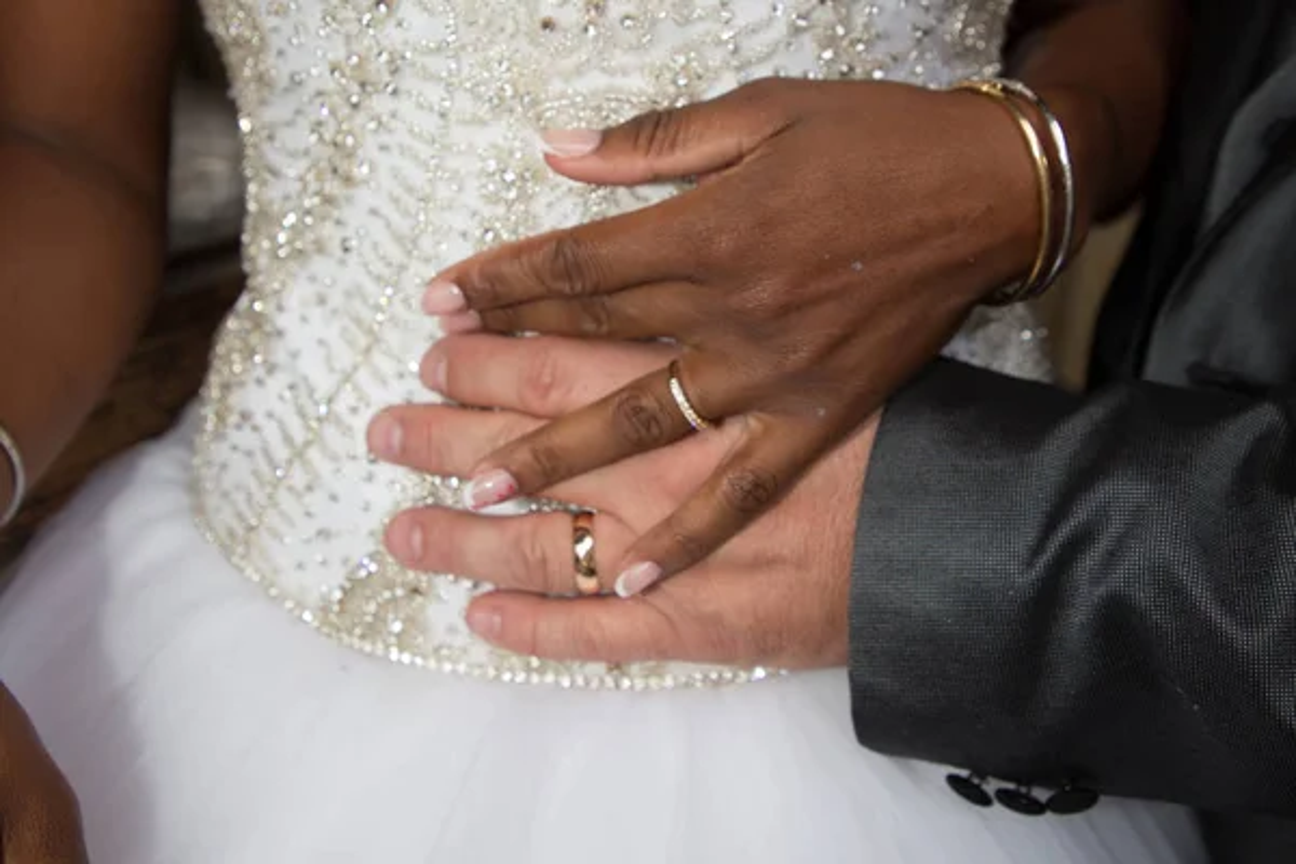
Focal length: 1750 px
(1) What distance separates the gold bangle bracelet at (1044, 191) from the camera?
[a] 97cm [b] 45cm
Solution: b
(2) How far does the gold ring on finger at (584, 554) lie from the point of view of this shot?
[a] 171cm [b] 24cm [c] 89cm [d] 46cm
Solution: d
(3) how far the suit cuff at (949, 573) from the silver bangle bracelet at (1065, 180)
[a] 6cm [b] 11cm
Solution: b
(4) Measure the straight-line distance from the gold ring on finger at (584, 554) to the spot at (366, 491).
[a] 3cm [b] 7cm
Solution: b
(5) Distance of the suit cuff from the lens?
[a] 43cm [b] 113cm [c] 70cm
Solution: a
(6) the depth at the silver bangle bracelet at (1065, 180)?
[a] 29cm [b] 46cm
Solution: b
(7) Range to the spot at (824, 18)?
[a] 46cm [b] 100cm
Solution: a
